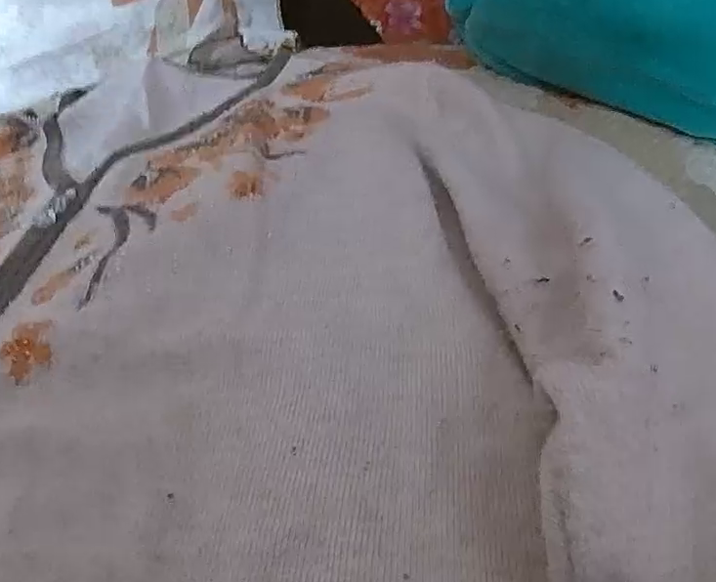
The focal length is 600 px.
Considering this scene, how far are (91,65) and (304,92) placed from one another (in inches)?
6.90

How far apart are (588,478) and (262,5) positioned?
0.422 m

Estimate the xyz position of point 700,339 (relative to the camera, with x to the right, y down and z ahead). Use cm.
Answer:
(8.5, 0.8, 13.2)

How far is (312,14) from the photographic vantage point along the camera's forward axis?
447mm

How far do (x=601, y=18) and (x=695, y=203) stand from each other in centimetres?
10.8

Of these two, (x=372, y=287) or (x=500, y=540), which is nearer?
(x=500, y=540)

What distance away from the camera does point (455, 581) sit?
0.333ft

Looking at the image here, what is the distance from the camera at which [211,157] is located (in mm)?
257

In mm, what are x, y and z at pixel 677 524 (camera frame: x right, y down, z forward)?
(61, 41, 96)

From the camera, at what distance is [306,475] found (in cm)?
12.5

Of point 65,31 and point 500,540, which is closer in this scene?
point 500,540

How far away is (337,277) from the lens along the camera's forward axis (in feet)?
0.601

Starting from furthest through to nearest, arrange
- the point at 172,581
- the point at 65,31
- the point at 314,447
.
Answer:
1. the point at 65,31
2. the point at 314,447
3. the point at 172,581

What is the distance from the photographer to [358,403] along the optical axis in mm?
141

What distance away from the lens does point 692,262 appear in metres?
0.156

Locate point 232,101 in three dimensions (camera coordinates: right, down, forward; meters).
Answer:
(-0.068, -0.108, 0.319)

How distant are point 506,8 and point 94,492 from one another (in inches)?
12.32

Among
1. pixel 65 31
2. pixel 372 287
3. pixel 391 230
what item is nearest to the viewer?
pixel 372 287

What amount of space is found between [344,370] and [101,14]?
0.351m

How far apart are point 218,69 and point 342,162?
0.184 meters

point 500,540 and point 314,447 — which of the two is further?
point 314,447

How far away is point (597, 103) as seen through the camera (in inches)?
11.86

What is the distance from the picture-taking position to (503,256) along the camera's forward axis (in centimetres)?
17.1
